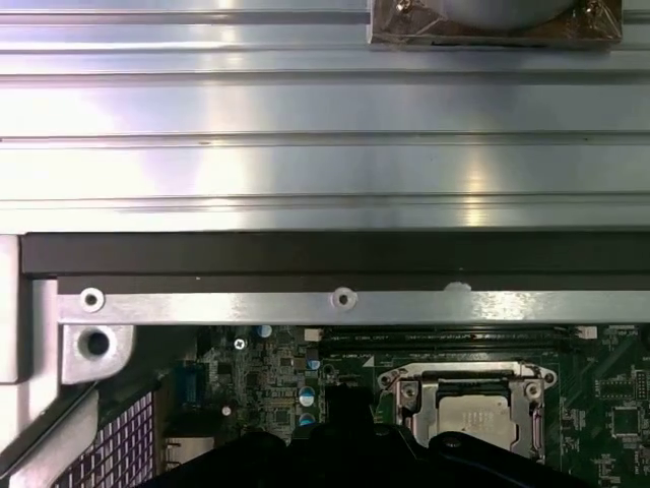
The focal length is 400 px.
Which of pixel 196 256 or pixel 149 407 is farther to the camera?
pixel 149 407

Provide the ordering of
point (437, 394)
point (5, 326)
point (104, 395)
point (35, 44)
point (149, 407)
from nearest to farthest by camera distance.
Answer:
1. point (5, 326)
2. point (104, 395)
3. point (149, 407)
4. point (437, 394)
5. point (35, 44)

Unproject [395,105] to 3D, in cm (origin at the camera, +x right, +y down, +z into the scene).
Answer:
(4.6, -9.4, 26.3)

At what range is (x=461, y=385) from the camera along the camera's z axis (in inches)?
8.93

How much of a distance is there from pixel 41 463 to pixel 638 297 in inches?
5.46

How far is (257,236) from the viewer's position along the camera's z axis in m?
0.081

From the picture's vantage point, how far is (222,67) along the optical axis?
26.1cm

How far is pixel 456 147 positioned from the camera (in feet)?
0.863

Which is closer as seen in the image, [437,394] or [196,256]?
[196,256]

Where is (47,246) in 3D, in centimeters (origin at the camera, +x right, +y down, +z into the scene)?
(-5.6, 0.0, 8.0)

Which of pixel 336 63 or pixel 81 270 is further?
pixel 336 63

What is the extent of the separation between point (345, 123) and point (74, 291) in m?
0.212

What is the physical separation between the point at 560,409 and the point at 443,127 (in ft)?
0.610

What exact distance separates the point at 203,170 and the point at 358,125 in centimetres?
10.5

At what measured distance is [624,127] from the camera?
26.4 cm

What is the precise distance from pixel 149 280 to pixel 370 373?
0.574 feet

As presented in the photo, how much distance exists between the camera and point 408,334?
0.230 m

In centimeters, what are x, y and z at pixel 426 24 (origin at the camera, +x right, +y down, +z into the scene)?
(6.5, -14.3, 25.5)

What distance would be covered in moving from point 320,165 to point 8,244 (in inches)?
7.88

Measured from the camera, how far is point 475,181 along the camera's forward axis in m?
0.263

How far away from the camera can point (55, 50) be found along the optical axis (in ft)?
0.853

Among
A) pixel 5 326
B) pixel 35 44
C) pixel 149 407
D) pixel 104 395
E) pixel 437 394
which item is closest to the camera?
pixel 5 326

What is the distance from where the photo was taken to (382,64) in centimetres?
26.3
